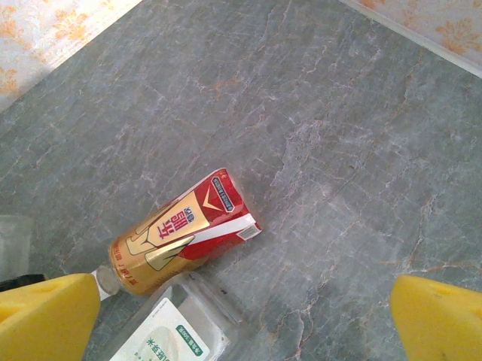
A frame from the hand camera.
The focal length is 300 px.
Measuring in pixels up from the bottom edge of the photo, is the red-and-gold labelled bottle seen at <181, 233> at a lesser height than the white-labelled bottle seen at <169, 335>? Answer: No.
With pixel x growing to the right, is the gripper's x-coordinate smaller or larger than the red-and-gold labelled bottle seen at <181, 233>'s in the camera image? Answer: Larger.
